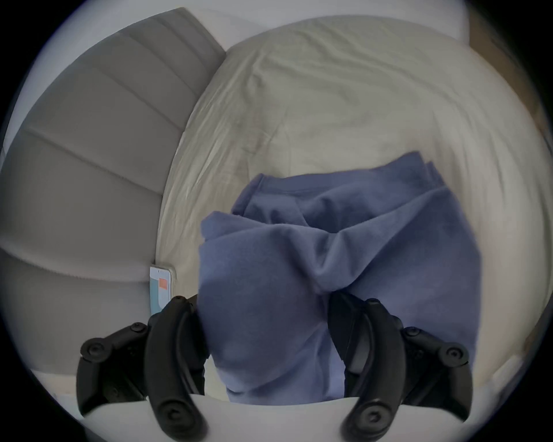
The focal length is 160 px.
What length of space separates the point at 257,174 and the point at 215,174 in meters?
0.066

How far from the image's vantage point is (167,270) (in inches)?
7.25

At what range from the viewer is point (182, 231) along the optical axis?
19.5cm

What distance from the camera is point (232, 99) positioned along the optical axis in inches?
9.29

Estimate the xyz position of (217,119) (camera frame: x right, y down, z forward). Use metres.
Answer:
(-0.102, -0.175, 0.234)

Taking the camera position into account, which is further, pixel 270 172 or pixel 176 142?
pixel 176 142

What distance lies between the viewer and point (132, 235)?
0.176 metres

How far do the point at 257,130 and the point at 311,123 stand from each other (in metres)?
0.070

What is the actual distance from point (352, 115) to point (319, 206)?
109 millimetres

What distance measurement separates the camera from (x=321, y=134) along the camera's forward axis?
0.148 m

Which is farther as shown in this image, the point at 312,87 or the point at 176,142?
the point at 176,142

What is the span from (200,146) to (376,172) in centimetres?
24.9

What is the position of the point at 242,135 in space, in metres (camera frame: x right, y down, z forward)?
(-0.044, -0.114, 0.193)

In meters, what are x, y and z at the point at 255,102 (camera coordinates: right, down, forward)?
(-0.033, -0.182, 0.205)

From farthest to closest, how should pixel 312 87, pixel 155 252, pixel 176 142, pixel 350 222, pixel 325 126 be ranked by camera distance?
pixel 176 142, pixel 155 252, pixel 312 87, pixel 325 126, pixel 350 222

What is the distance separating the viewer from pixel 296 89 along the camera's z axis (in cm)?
17.8

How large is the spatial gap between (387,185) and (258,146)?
0.141 metres

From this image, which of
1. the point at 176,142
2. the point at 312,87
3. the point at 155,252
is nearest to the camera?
the point at 312,87

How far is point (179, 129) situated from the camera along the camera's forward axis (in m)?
0.262

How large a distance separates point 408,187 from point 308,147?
3.97 inches

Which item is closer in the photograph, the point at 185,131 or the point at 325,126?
the point at 325,126

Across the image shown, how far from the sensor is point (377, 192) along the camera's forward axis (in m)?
0.122

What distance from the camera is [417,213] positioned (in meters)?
0.105
